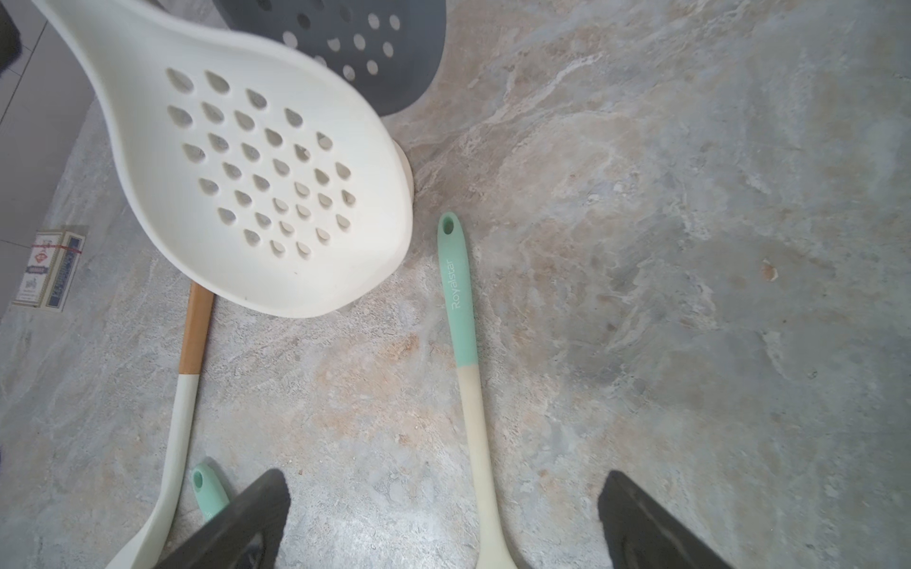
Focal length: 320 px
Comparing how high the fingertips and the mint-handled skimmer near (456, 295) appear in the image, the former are lower.
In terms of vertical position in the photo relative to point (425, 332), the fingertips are further down.
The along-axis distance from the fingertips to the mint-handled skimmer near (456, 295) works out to 0.139 m.
